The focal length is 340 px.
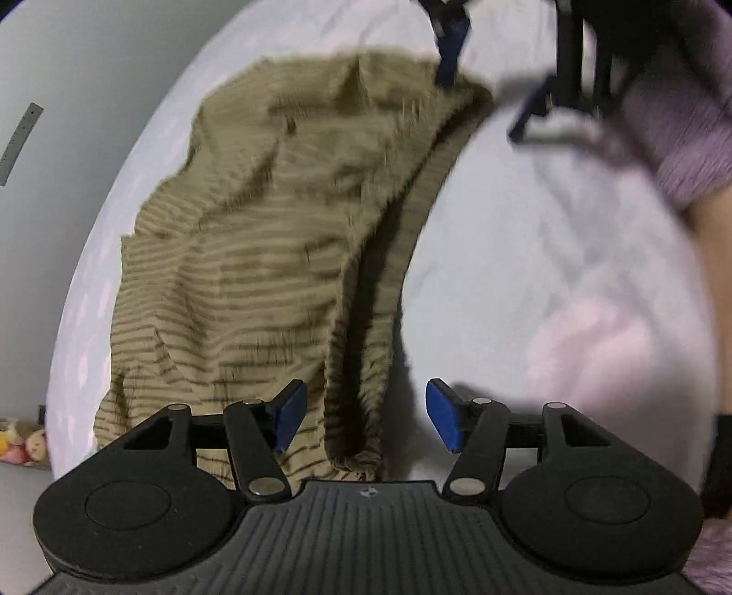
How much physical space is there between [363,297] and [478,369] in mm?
67

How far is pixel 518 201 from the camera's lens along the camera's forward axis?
0.493 ft

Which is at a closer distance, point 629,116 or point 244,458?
point 244,458

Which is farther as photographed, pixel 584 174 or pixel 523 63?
pixel 523 63

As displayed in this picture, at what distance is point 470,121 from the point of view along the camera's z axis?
17.9 centimetres

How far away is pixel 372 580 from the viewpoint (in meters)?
0.04

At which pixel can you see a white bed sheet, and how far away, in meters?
(526,274), 0.140 meters

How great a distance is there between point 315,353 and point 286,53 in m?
0.42

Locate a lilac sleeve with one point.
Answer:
(686, 150)

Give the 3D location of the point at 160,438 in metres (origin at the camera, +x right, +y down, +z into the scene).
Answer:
(-0.059, 0.038, 0.076)

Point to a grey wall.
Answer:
(55, 115)

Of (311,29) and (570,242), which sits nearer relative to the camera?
(570,242)

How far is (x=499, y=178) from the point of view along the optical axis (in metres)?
0.16

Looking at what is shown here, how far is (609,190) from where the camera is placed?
0.421ft

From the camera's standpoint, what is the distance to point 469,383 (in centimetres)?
14.0

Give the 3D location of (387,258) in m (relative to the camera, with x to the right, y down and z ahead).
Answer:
(0.009, -0.024, 0.175)

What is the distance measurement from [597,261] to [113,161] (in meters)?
1.36

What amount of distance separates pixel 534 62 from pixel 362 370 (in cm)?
23.3

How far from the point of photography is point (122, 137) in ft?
2.87

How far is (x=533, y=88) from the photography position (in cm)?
16.4
